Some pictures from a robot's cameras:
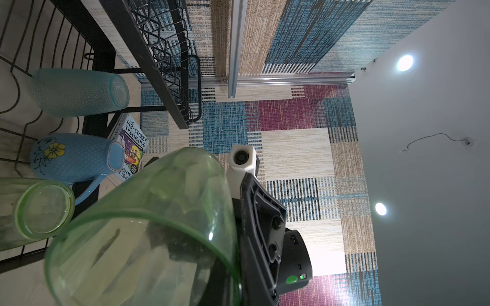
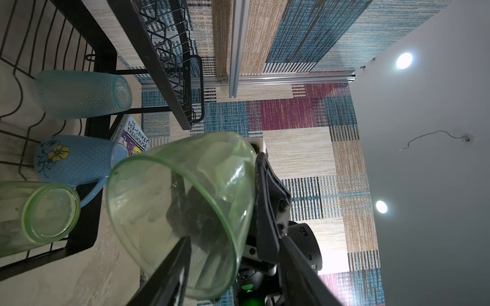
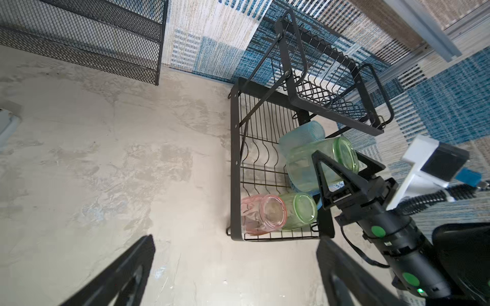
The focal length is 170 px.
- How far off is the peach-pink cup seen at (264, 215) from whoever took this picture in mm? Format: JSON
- {"estimate_mm": 323}
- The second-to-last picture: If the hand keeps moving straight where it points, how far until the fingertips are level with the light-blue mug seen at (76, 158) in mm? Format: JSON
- {"estimate_mm": 171}
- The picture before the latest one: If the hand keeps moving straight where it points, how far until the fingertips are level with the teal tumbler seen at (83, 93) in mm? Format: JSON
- {"estimate_mm": 222}
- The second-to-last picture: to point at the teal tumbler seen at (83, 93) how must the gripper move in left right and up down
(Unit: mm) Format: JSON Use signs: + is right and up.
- {"right_mm": -249, "up_mm": 37}
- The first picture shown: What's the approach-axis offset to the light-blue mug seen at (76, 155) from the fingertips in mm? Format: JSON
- {"estimate_mm": 177}
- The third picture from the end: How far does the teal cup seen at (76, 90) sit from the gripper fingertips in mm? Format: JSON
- {"estimate_mm": 347}
